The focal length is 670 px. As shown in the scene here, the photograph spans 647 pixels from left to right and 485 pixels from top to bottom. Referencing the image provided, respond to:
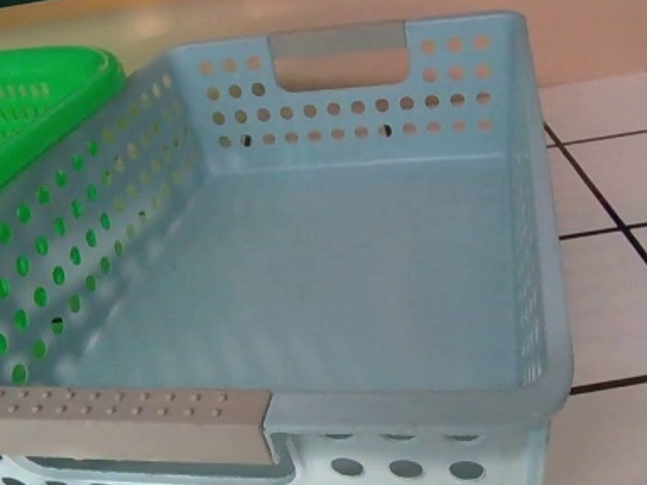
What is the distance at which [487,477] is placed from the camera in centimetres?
15.4

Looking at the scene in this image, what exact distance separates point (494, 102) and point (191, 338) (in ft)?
0.71

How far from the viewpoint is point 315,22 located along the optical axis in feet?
1.51

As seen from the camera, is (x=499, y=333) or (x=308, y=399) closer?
(x=308, y=399)

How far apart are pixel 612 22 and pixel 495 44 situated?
14.8 centimetres

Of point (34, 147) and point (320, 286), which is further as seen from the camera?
point (320, 286)

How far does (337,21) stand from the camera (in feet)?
1.50

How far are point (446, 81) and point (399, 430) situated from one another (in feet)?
0.96

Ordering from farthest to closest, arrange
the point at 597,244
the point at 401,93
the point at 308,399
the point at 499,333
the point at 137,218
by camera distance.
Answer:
the point at 401,93, the point at 137,218, the point at 597,244, the point at 499,333, the point at 308,399

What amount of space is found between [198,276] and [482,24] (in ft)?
0.68

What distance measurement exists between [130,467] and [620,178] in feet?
0.97

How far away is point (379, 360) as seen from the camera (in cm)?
26.5

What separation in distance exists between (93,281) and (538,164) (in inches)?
8.23

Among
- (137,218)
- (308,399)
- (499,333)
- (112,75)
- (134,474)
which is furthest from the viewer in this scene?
(137,218)

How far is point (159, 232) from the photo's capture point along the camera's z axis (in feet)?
1.23

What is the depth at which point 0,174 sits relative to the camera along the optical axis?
0.26 metres

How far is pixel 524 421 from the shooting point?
12.8 cm

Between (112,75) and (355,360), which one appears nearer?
(355,360)

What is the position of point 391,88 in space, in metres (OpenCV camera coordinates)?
(0.040, -0.090, 0.397)

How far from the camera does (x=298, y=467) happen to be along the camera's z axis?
0.527ft

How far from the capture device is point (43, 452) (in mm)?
158

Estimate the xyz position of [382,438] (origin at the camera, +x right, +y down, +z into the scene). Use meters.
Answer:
(0.013, 0.044, 0.146)

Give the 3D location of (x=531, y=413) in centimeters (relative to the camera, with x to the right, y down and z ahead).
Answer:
(4.1, 3.4, 12.7)
